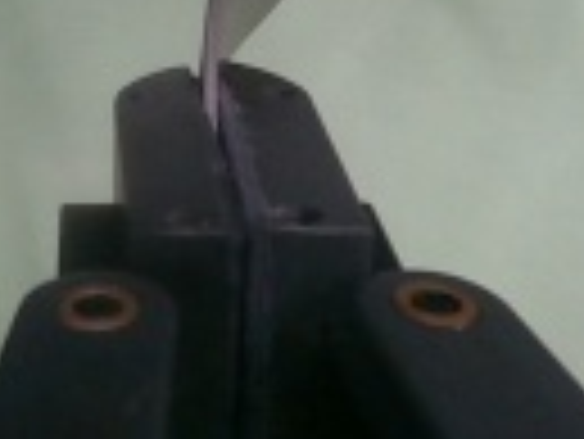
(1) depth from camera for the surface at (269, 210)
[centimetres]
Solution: 8.4
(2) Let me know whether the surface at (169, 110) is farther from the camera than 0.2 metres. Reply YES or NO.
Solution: NO
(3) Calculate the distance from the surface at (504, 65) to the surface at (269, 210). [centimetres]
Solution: 15.9
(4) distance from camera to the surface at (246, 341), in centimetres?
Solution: 8.2
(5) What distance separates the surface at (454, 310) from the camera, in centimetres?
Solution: 7.8
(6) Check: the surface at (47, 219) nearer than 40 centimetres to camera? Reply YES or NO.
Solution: YES
